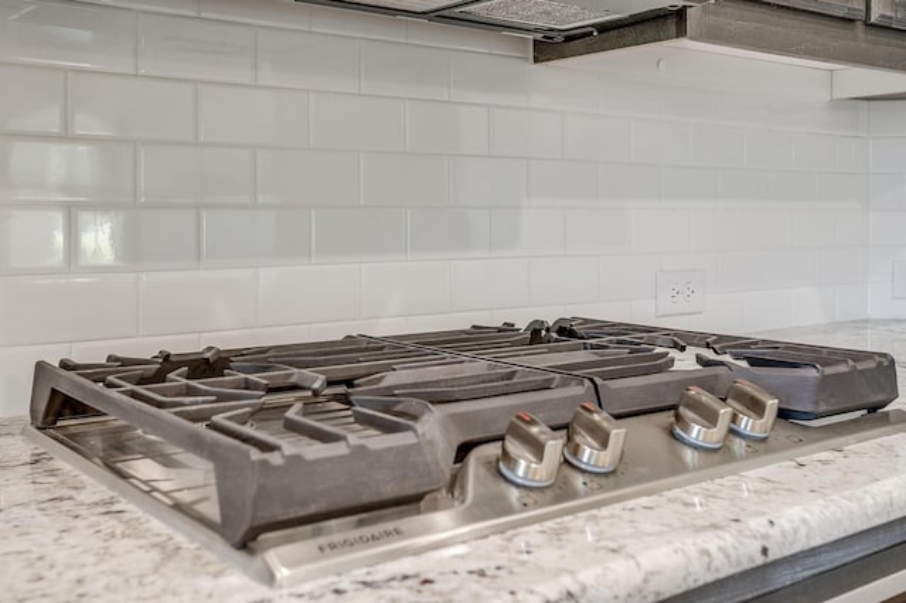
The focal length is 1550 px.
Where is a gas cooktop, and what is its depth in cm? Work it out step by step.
Position in the image: (445, 432)
Edges: (34, 439), (891, 397)
Size in the image = √((891 - 34)² + (439 - 397)²) = 858 px
Actual size ≈ 72.1 cm
Depth = focal length × actual size / size in the image = 1550 × 72.1 / 858 = 130.3 cm
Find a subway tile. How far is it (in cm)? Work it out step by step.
Position in the image: (132, 347)
Edges: (72, 351), (198, 343)
Size in the image = √((198 - 72)² + (351 - 343)²) = 126 px
Actual size ≈ 13.1 cm
Depth = focal length × actual size / size in the image = 1550 × 13.1 / 126 = 161.2 cm
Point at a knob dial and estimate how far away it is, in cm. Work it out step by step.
Position in the image: (530, 452)
Edges: (525, 412), (534, 487)
Size in the image = √((534 - 525)² + (487 - 412)²) = 76 px
Actual size ≈ 5.8 cm
Depth = focal length × actual size / size in the image = 1550 × 5.8 / 76 = 118.3 cm
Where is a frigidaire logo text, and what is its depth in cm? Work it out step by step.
Position in the image: (358, 540)
Edges: (317, 549), (401, 531)
Size in the image = √((401 - 317)² + (549 - 531)²) = 86 px
Actual size ≈ 6.0 cm
Depth = focal length × actual size / size in the image = 1550 × 6.0 / 86 = 108.1 cm
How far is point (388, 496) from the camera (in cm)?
113.1
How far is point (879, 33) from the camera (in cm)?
189.3
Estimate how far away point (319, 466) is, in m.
1.10
